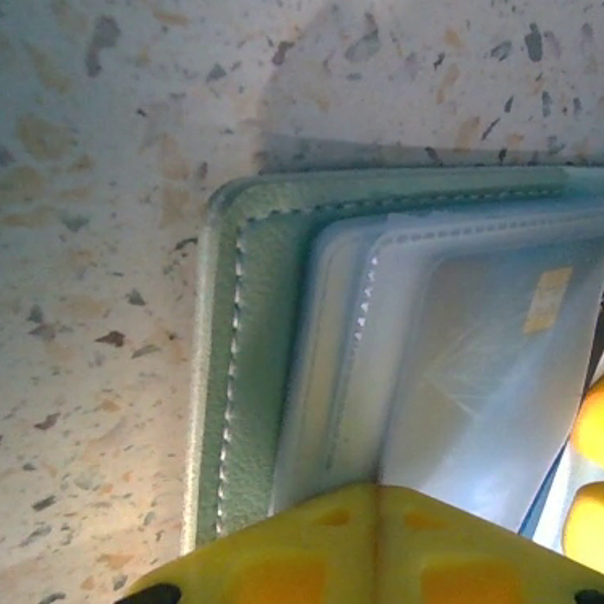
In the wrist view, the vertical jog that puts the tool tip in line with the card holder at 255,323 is 36 mm up.
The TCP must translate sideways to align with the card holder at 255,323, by 14 mm left.
